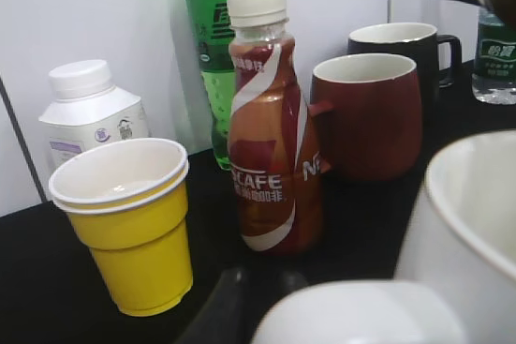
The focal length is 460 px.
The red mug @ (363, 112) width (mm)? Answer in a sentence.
The estimated width of the red mug @ (363, 112) is 78 millimeters.

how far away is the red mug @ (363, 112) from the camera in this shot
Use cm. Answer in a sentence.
The red mug @ (363, 112) appears at a camera distance of 33.1 centimeters.

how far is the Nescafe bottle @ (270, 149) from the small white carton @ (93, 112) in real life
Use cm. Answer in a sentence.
A straight line from the small white carton @ (93, 112) to the Nescafe bottle @ (270, 149) would be 11.9 centimeters long.

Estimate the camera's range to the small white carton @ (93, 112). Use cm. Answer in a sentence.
The small white carton @ (93, 112) is at a depth of 29.2 centimeters.

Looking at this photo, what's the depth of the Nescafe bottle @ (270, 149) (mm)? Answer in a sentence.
The Nescafe bottle @ (270, 149) is at a depth of 256 millimeters.

